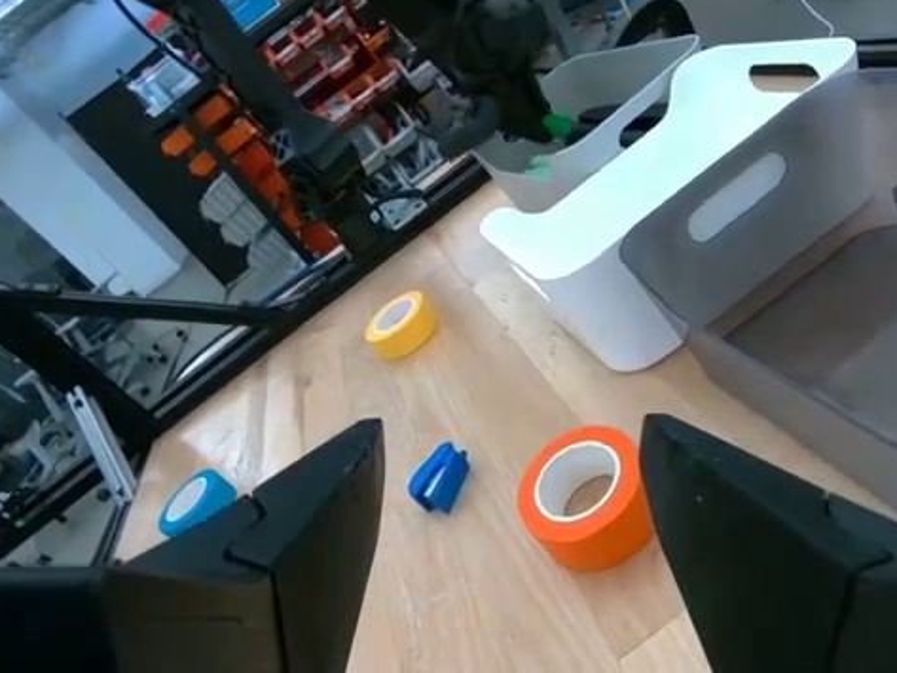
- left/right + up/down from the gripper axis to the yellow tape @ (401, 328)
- Left by 5.3 cm and down by 11.8 cm
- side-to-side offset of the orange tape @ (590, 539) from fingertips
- Right by 4.7 cm
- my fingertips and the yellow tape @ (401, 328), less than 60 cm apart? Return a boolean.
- True
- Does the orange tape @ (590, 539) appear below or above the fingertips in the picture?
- Below
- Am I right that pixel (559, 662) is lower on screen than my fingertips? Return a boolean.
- True
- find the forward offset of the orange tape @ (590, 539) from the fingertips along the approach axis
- 11.2 cm
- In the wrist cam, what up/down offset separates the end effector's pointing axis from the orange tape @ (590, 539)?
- Down by 11.3 cm
